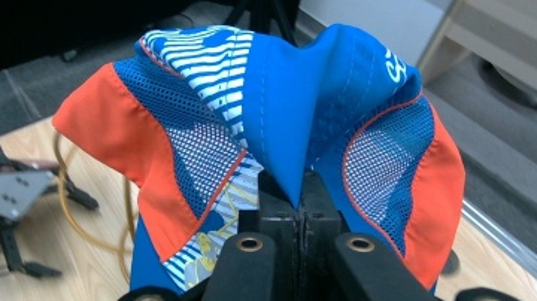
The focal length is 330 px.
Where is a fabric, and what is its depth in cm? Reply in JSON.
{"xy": [227, 105], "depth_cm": 9.5}
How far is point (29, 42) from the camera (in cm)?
134.0
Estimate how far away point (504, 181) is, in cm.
132.3
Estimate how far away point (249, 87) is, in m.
0.096
